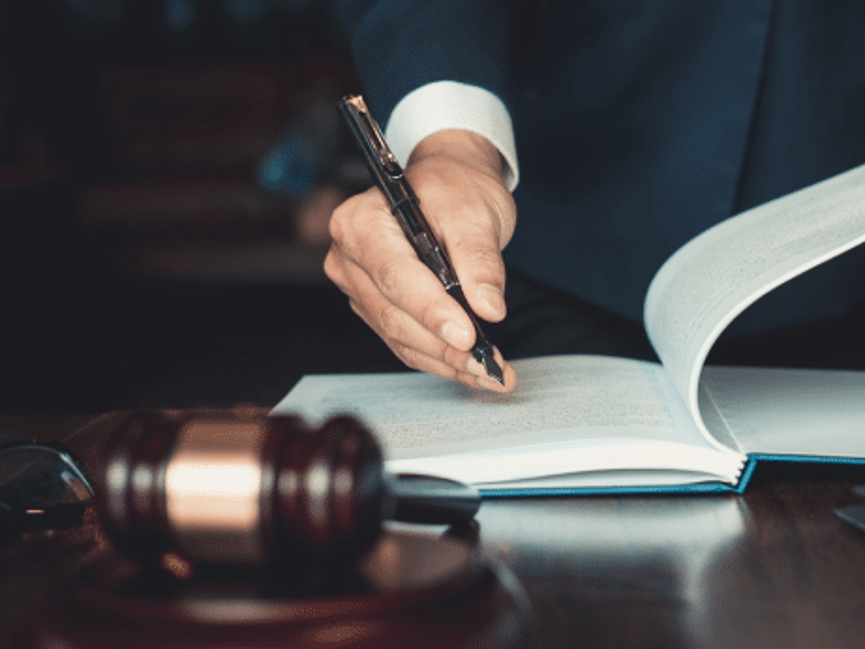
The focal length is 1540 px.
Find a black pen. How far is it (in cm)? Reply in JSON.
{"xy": [413, 220], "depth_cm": 61.7}
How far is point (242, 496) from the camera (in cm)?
36.4
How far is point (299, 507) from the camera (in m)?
0.364
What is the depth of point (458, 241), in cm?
62.5
